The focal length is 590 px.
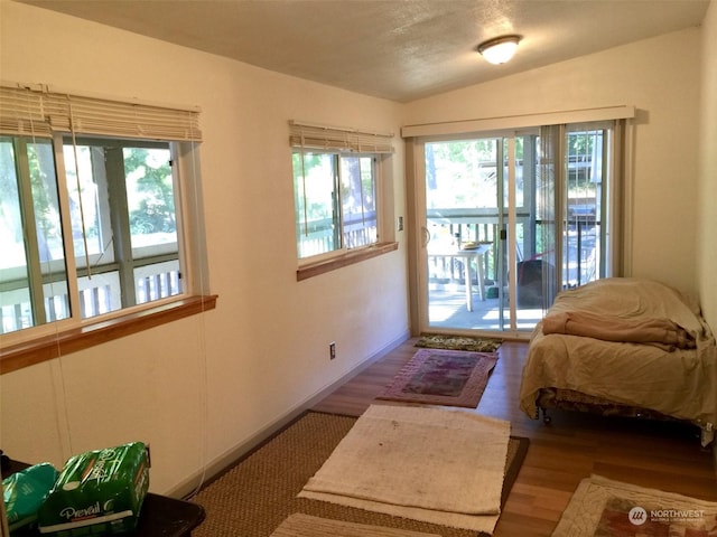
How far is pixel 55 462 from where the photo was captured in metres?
2.28

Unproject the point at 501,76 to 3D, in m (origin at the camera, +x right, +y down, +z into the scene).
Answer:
(1.22, -1.64, 5.02)

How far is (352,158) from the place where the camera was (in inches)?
188

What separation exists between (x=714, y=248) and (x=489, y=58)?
5.85 feet

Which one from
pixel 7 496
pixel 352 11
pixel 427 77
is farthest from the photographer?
pixel 427 77

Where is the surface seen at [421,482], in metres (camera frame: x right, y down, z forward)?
(0.31, 1.07, 2.92)

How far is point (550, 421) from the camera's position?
3564mm

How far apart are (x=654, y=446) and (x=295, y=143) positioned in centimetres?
274

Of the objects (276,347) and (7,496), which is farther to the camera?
(276,347)

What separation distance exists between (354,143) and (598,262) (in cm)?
230

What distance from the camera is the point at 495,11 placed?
312 cm

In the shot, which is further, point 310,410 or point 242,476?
point 310,410

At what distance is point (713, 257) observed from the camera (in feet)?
10.8

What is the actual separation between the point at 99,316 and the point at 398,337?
3.25 metres

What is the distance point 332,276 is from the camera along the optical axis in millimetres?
4266

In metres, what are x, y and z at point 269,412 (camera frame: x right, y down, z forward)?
(-0.54, 0.88, 3.58)

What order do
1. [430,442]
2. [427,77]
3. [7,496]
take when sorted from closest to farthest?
1. [7,496]
2. [430,442]
3. [427,77]

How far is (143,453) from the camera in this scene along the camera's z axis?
1.37 m

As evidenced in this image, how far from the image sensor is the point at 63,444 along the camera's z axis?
230 centimetres

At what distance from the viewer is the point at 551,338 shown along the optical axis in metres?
3.40

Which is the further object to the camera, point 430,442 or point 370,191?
point 370,191

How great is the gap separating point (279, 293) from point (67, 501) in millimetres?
2491

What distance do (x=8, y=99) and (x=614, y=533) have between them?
2876 millimetres
